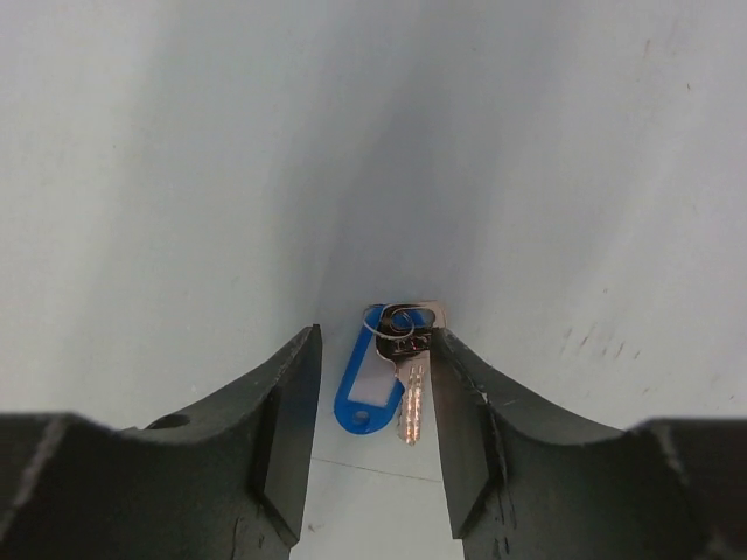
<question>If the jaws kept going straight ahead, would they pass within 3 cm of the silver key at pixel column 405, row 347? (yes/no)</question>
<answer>yes</answer>
